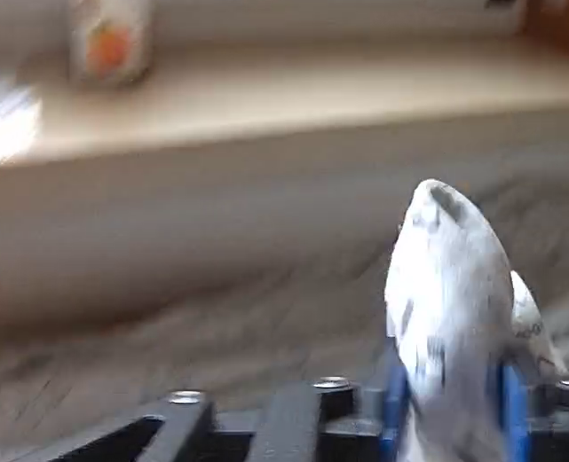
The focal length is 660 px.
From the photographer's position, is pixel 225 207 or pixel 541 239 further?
pixel 541 239

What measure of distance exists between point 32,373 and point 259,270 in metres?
0.140

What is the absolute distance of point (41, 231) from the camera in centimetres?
29.9

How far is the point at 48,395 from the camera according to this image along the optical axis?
0.859 ft

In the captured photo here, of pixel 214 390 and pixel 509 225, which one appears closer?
pixel 214 390

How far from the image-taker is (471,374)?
0.377 feet

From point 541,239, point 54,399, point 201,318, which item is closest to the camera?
point 54,399

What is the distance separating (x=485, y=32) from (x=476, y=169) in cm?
12.9

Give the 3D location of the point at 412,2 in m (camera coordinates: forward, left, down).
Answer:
(0.428, -0.082, -0.155)

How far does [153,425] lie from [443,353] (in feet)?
0.172

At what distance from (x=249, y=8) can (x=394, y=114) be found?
5.44 inches

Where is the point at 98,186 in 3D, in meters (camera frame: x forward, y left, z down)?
(0.266, 0.077, -0.017)

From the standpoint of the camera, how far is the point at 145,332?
0.981 feet

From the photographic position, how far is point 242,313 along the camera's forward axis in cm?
31.7

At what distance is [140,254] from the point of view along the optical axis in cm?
32.8

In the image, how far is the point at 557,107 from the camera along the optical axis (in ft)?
1.124

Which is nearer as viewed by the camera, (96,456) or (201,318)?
(96,456)

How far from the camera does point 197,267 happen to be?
34.7cm

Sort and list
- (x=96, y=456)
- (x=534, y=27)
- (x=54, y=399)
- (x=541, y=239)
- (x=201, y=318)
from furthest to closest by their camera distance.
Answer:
(x=534, y=27) → (x=541, y=239) → (x=201, y=318) → (x=54, y=399) → (x=96, y=456)

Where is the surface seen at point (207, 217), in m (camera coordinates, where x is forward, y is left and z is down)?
(0.334, 0.039, -0.006)

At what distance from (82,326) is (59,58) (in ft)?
0.468

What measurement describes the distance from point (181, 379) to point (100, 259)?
77 millimetres

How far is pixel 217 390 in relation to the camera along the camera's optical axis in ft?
0.920
